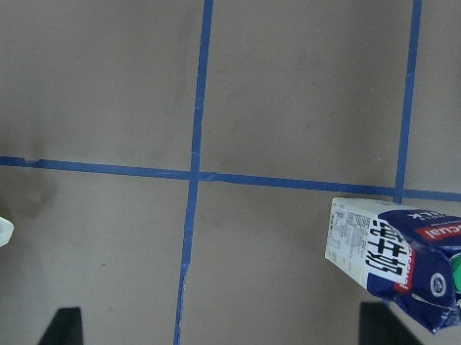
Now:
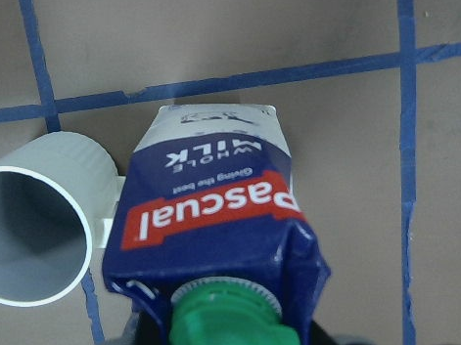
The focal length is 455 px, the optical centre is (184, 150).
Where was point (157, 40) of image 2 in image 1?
[52, 134]
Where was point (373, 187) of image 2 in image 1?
[165, 250]
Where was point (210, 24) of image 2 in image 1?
[86, 133]
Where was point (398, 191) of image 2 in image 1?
[180, 255]
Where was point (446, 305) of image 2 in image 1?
[202, 340]
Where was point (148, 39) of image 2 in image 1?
[47, 133]
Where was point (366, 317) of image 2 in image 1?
[150, 340]
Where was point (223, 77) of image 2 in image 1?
[87, 164]
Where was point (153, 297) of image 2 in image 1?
moved
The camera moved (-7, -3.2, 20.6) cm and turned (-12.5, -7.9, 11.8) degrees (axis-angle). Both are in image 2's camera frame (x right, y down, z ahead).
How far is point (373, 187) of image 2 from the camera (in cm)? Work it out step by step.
In image 1: (165, 250)
Lens distortion: small
Corrected for the turn = (165, 250) rotated by (12.5, 7.9, -11.8) degrees = (238, 145)
Parallax in x = 238 - 373 = -135 px
Pixels from centre = 238 - 184 = 54 px
Depth = (focal length · move right - pixels from centre · move ahead) / parallax = (455 · (-7) - 54 · 20.6) / (-135) = (-3185 - 1112.4) / (-135) = -4297.4 / (-135) = 31.8 cm
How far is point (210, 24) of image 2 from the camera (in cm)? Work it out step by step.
In image 1: (86, 133)
Lens distortion: small
Corrected for the turn = (86, 133) rotated by (12.5, 7.9, -11.8) degrees = (136, 48)
Parallax in x = 136 - 210 = -74 px
Pixels from centre = 136 - 184 = -48 px
Depth = (focal length · move right - pixels from centre · move ahead) / parallax = (455 · (-7) - (-48) · 20.6) / (-74) = (-3185 - (-988.8)) / (-74) = -2196.2 / (-74) = 29.7 cm
